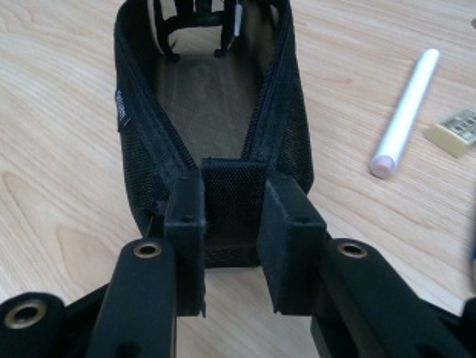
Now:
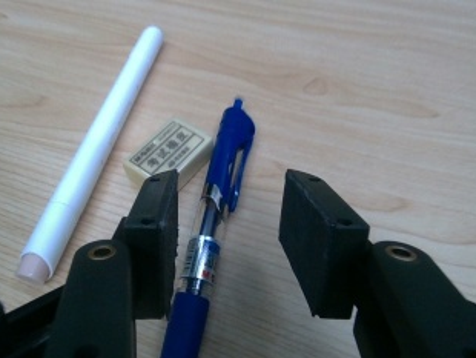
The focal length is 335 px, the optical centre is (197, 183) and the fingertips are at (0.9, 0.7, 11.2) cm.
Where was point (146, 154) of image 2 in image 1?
[452, 123]
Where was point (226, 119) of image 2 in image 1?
out of view
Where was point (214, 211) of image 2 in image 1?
out of view
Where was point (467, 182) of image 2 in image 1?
out of view
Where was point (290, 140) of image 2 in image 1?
out of view
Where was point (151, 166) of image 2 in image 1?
[457, 130]
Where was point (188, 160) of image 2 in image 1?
out of view
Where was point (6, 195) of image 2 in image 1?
[341, 128]
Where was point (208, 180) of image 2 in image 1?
out of view
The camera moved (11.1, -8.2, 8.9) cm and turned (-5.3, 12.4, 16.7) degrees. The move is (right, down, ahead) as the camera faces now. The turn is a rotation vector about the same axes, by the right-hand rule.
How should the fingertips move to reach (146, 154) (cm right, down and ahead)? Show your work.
Match in image 1: (452, 123)
Lens distortion: small
With the camera's turn undone = (452, 123) rotated by (5.3, -12.4, -16.7) degrees = (330, 45)
Parallax in x = 330 − 146 = 184 px
Pixels from centre = 330 − 197 = 133 px
Depth = (focal length × move right − pixels from centre × move ahead) ÷ parallax = (335 × 11.1 − 133 × 8.9) ÷ 184 = (3718.5 − 1183.7) ÷ 184 = 2534.8 ÷ 184 = 13.8 cm
Right of the camera = (x − centre x) × depth ÷ focal length = (146 − 197) × 13.8 ÷ 335 = -2.1 cm
Down from the camera = (y − centre y) × depth ÷ focal length = (154 − 183) × 13.8 ÷ 335 = -1.2 cm
Offset = (right, down, depth) − fingertips = (-2.1, -1.2, 13.8) − (0.9, 0.7, 11.2) = (-3.0, -1.9, 2.6) cm
Would closing now pinch that exact spot? no
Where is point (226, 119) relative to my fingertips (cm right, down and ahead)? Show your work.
Match in image 1: out of view, so can't triangulate
Depth ≈ 15.0 cm
Right of the camera = (x − centre x) × depth ÷ focal length = (226 − 197) × 15.0 ÷ 335 = 1.3 cm
Down from the camera = (y − centre y) × depth ÷ focal length = (119 − 183) × 15.0 ÷ 335 = -2.9 cm
Offset = (right, down, depth) − fingertips = (1.3, -2.9, 15.0) − (0.9, 0.7, 11.2) = (0.4, -3.6, 3.8) cm
Would closing now pinch that exact spot? no
